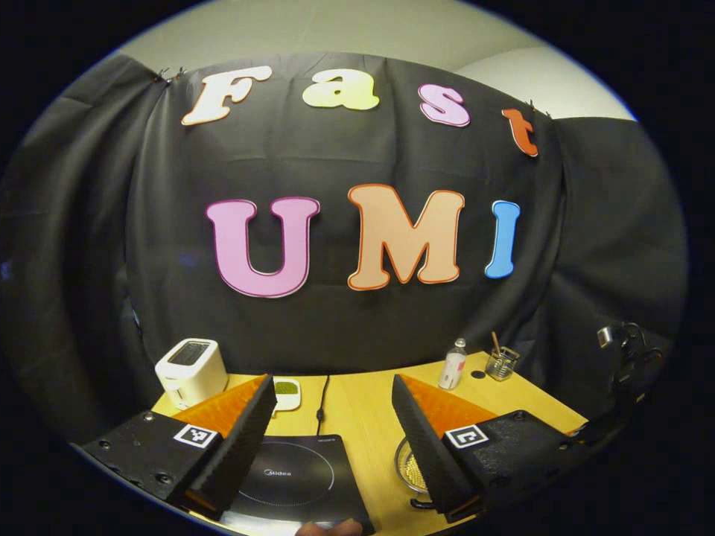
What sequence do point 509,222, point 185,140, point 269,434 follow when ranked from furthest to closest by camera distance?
point 509,222 → point 185,140 → point 269,434

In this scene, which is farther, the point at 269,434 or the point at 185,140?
the point at 185,140

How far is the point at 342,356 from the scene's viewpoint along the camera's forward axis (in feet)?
2.29

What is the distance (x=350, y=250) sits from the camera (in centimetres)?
62.1

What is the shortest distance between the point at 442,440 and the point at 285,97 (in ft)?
2.63

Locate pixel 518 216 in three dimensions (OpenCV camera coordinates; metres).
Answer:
(0.570, -0.206, 0.681)

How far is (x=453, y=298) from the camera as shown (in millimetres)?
707

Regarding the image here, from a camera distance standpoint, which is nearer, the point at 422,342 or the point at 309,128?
the point at 309,128

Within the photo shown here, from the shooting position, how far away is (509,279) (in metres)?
0.73

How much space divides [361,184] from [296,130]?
0.813 feet

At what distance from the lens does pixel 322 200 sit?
0.58 m

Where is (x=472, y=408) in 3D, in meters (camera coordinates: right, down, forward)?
(0.061, 0.080, 0.091)

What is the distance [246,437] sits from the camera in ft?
0.24

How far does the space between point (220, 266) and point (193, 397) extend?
40.7 cm

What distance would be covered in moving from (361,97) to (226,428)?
79.4cm

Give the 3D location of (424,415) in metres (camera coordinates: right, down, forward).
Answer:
(0.033, 0.078, 0.088)

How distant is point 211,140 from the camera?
1.598ft

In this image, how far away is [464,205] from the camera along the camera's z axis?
2.097 ft

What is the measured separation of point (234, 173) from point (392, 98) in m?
0.53

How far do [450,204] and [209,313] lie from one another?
0.80m

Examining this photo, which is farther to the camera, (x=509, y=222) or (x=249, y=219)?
(x=509, y=222)

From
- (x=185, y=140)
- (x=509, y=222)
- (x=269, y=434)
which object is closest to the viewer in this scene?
(x=269, y=434)

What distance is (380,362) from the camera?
2.383ft
